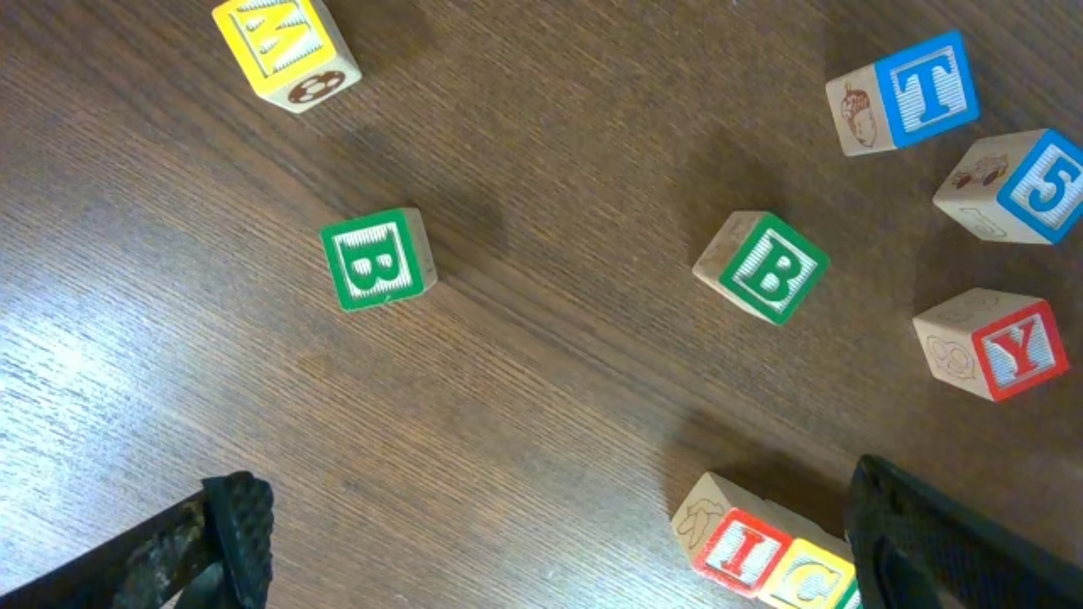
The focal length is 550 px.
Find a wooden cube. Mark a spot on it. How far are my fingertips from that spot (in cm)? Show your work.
Where the fingertips would meet: at (535, 500), depth ≈ 9.5 cm
Wooden cube: at (987, 332), depth ≈ 20.0 cm
Forward = object depth - fingertip depth = 20.0 - 9.5 = 10.5 cm
Right of the fingertips ≈ 16.5 cm
Down from the fingertips ≈ -2.4 cm
Distance = √(forward² + right² + down²) = √(10.5² + 16.5² + (-2.4)²) = 19.7 cm
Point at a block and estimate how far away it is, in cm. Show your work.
Location: (901, 100)
Edges: (888, 58), (921, 140)
Size in pixels = √((921 - 888)² + (140 - 58)²) = 88 px
Actual size ≈ 3.0 cm
Distance from the camera = focal length · actual size / size in pixels = 550 · 3.0 / 88 = 18.8 cm
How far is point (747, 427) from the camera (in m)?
0.234
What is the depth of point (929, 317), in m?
0.223
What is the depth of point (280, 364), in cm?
22.5
